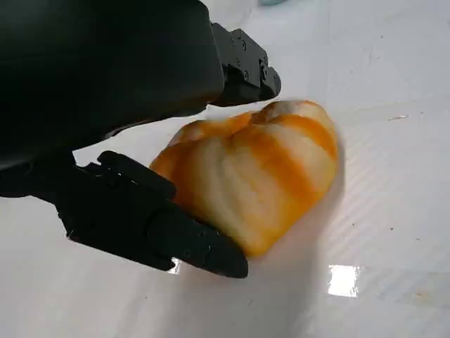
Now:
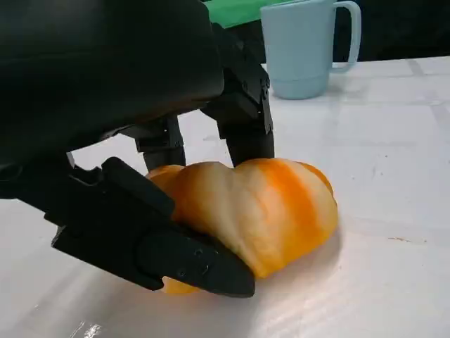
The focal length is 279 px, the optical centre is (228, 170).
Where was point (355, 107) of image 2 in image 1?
out of view
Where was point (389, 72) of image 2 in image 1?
out of view
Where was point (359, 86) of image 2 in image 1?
out of view
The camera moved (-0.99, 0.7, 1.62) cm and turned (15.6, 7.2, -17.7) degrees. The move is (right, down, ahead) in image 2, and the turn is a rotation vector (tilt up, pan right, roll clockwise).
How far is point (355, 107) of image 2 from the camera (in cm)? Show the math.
In image 1: out of view, so can't triangulate
Estimated depth ≈ 29.0 cm
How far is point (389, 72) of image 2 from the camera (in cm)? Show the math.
In image 1: out of view, so can't triangulate
Estimated depth ≈ 37.6 cm
